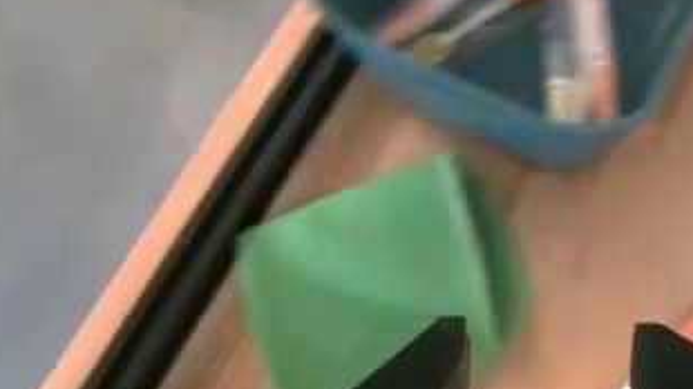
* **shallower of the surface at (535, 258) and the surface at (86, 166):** The surface at (535, 258).
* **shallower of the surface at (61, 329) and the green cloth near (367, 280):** The green cloth near (367, 280).
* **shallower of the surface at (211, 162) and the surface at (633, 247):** The surface at (633, 247).
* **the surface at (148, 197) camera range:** 131.6 centimetres.
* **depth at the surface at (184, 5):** 143.2 centimetres.
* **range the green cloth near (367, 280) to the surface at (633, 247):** 11.3 centimetres.
